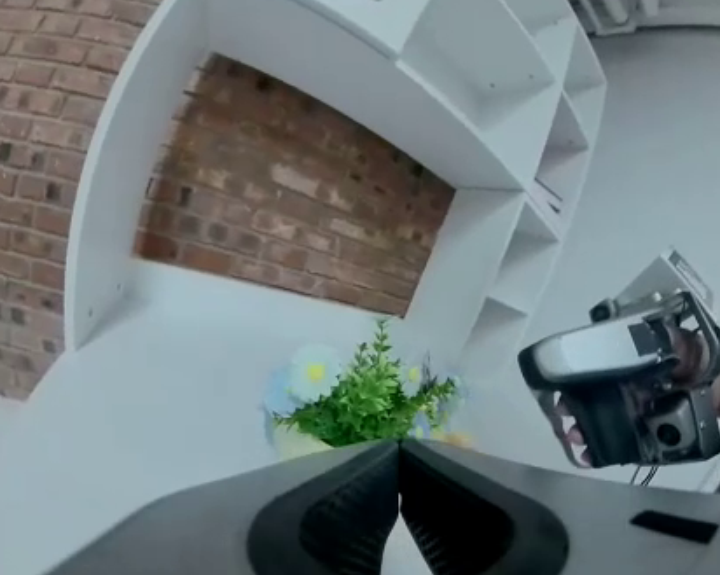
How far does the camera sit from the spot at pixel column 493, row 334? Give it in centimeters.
~79.6cm.
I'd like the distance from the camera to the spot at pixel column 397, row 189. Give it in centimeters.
~73.9cm.
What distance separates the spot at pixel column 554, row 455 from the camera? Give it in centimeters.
~40.6cm.
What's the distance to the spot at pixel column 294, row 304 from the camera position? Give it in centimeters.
~62.3cm.
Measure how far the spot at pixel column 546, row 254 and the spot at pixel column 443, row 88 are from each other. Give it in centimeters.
~57.7cm.
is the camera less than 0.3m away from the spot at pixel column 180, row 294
No.
